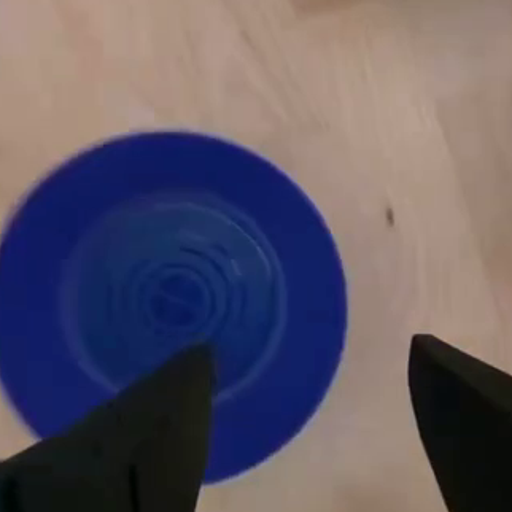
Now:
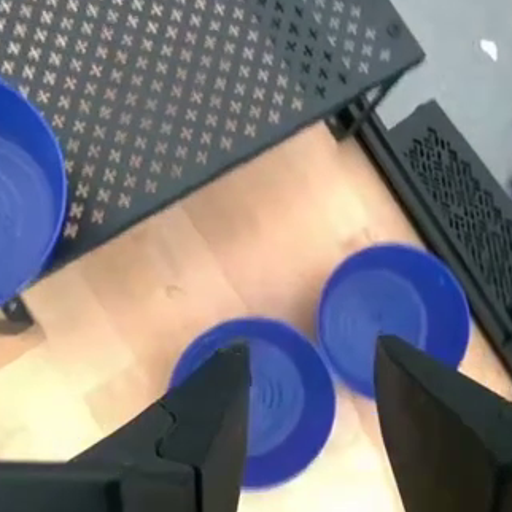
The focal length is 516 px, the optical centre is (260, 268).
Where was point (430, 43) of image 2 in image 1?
out of view
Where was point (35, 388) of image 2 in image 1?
[364, 49]
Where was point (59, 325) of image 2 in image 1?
out of view
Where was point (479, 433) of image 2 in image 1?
on the gripper
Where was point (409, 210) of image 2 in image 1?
out of view
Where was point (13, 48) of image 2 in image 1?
out of view
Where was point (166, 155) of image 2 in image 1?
out of view
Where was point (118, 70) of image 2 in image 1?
out of view
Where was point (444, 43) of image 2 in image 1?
out of view
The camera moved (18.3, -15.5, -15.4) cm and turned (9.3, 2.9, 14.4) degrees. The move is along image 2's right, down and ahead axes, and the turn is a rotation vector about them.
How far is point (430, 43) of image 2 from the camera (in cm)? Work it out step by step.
Same point in image 1: out of view, so can't triangulate
Depth by eye ≈ 139.0 cm
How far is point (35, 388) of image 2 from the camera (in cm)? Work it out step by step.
Same point in image 1: (364, 49)
Lens distortion: small
With the camera's turn undone = (364, 49) rotated by (-9.3, -2.9, -14.4) degrees = (288, 128)
Shift in y = 128 − 388 = -260 px
Pixels from centre = 128 − 268 = -140 px
Depth = (focal length × move down − pixels from centre × move ahead) ÷ shift = (516 × (-15.5) − (-140) × (-15.4)) ÷ (-260) = (-7998 − 2156) ÷ (-260) = -10154 ÷ (-260) = 39.1 cm
